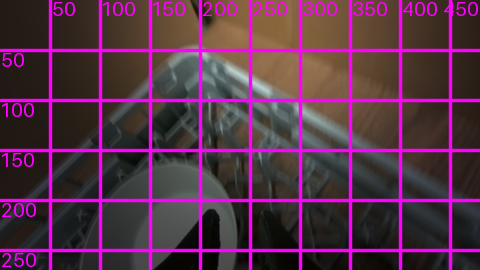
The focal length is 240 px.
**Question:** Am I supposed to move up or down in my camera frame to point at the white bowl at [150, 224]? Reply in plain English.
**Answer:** To face the white bowl at [150, 224] head-on, the arm should shift in its camera frame down.

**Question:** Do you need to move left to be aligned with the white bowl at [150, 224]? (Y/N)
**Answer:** Y

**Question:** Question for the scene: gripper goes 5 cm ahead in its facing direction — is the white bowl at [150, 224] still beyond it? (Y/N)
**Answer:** Y

